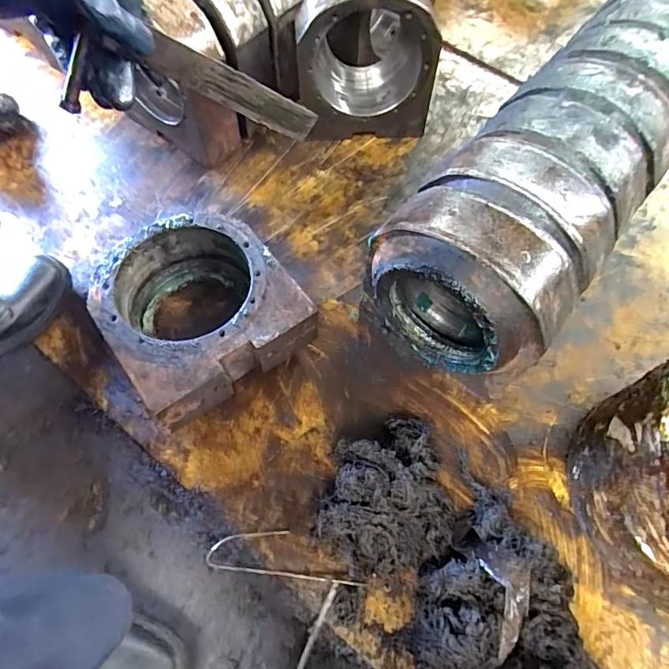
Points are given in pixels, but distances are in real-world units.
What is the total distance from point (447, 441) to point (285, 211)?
459 mm

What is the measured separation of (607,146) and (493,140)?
0.13m

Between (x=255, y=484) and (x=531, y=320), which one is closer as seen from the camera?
(x=531, y=320)

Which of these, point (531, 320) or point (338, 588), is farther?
point (338, 588)

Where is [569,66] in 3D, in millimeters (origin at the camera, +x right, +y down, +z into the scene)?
(308, -351, 594)

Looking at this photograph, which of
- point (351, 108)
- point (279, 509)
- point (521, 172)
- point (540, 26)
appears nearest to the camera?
point (521, 172)

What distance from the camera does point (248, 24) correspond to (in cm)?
71.3

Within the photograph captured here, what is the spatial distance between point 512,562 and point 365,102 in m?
0.76

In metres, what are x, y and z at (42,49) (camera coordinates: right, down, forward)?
(-0.602, -0.589, 0.938)

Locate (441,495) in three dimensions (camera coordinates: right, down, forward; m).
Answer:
(0.129, 0.194, 0.549)

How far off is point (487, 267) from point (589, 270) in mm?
144

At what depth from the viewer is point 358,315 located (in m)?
0.69

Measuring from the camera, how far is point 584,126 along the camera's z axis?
52.1 cm

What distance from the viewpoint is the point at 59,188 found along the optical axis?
0.77 metres

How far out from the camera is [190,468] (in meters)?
0.58

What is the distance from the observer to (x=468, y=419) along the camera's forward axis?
612mm

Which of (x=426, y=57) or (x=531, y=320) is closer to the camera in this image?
(x=531, y=320)

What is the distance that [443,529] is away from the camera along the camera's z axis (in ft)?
1.72

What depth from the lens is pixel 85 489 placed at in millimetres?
572

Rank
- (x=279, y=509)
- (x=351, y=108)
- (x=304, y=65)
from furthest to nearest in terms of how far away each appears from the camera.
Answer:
(x=351, y=108)
(x=304, y=65)
(x=279, y=509)

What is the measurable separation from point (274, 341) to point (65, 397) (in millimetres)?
299

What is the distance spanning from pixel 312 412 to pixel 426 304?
0.22 meters

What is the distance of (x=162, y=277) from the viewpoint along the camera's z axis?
2.204ft
